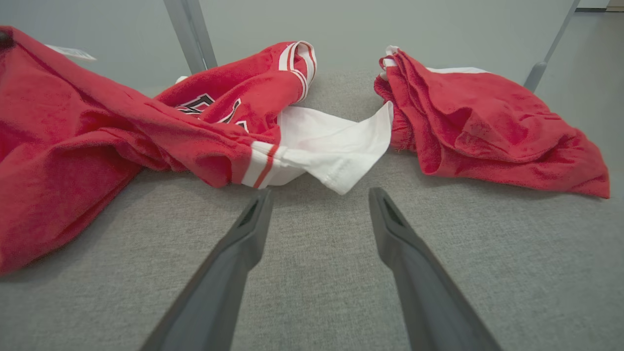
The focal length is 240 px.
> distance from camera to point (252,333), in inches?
Estimated at 4.9 inches.
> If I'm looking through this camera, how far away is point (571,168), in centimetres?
The depth is 16.3 centimetres.
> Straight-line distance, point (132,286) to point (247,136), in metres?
It's about 0.114 metres.
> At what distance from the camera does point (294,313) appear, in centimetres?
Approximately 13.1 centimetres.
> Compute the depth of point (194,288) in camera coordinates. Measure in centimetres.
It's about 6.3 centimetres away.
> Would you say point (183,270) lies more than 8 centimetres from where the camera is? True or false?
True.
